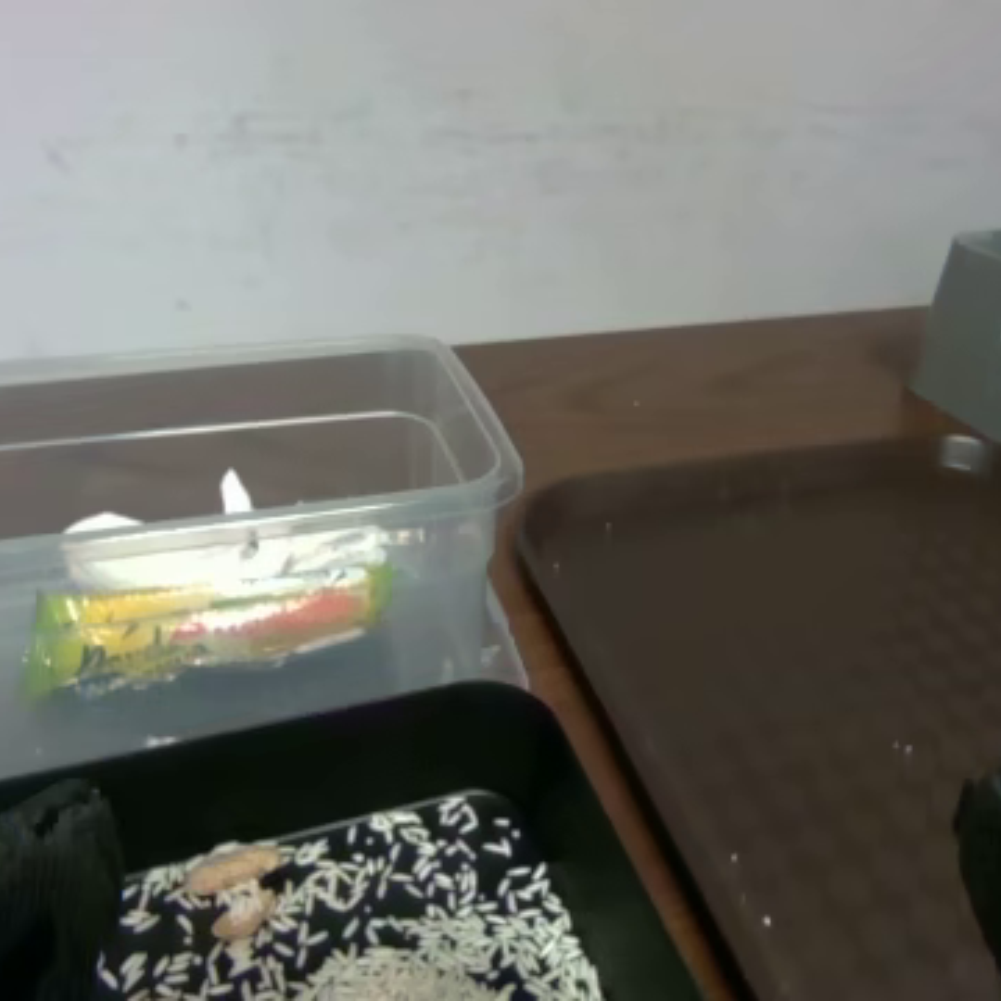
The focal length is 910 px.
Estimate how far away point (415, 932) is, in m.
0.254
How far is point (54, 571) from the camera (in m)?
0.240
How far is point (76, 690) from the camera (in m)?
0.262
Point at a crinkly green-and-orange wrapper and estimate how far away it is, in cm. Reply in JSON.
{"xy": [120, 638], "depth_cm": 25.8}
